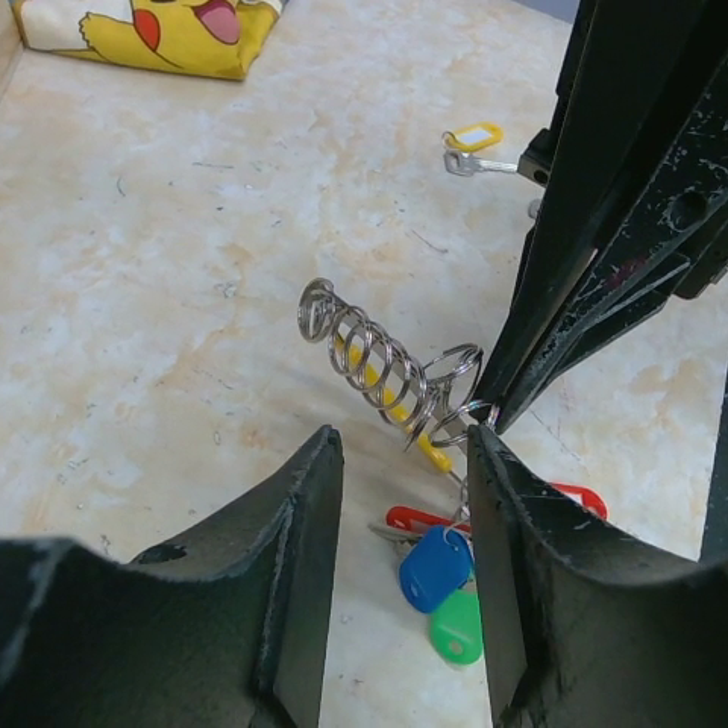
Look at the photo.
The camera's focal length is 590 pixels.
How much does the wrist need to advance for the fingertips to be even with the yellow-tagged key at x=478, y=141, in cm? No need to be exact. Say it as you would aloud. thirty-one centimetres
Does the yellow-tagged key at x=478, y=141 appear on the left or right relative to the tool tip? right
